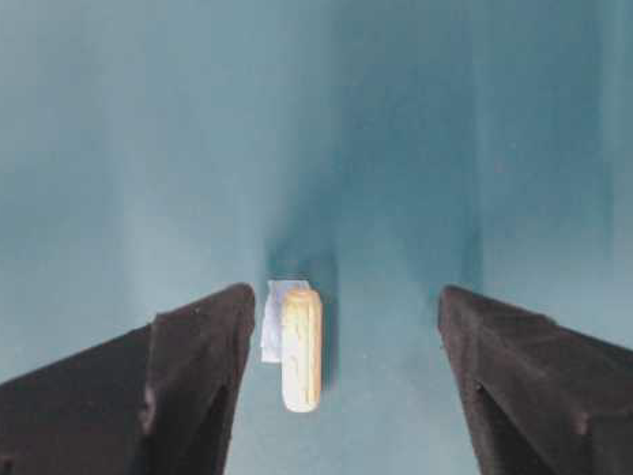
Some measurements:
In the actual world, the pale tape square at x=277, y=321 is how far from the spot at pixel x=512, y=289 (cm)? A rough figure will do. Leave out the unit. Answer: 4
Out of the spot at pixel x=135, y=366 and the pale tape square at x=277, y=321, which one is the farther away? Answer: pale tape square at x=277, y=321
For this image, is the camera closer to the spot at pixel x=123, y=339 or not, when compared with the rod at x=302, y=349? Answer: yes
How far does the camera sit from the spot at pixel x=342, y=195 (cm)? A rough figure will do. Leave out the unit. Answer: 16
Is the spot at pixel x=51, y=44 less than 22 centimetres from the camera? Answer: yes
